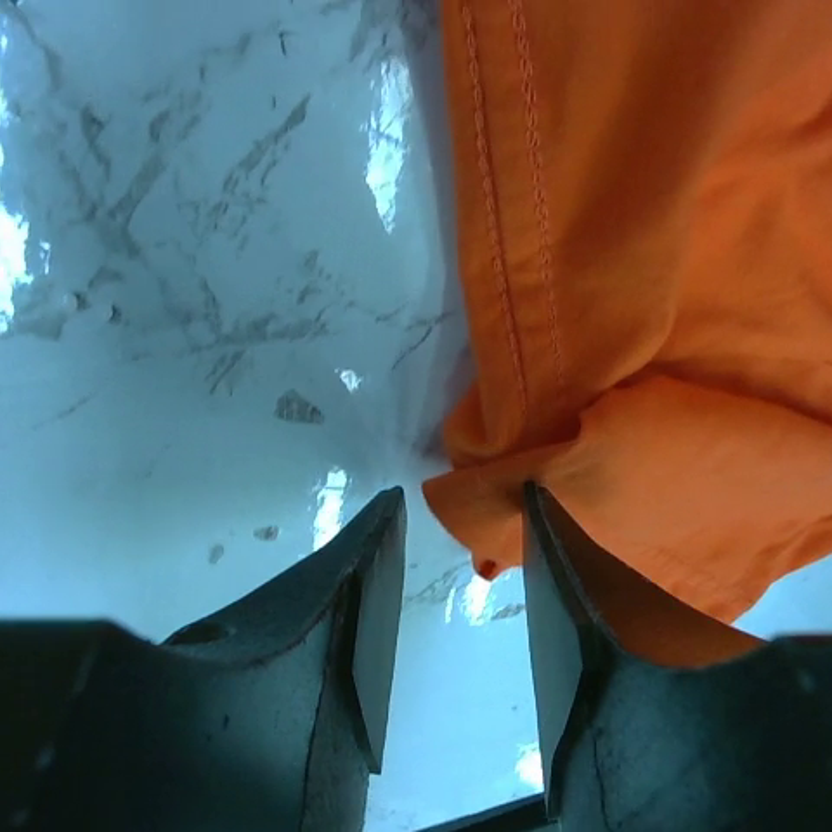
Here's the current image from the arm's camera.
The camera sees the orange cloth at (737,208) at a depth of 136 mm.
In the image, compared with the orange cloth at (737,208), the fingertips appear lower.
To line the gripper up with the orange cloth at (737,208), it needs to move 56 mm to the right.
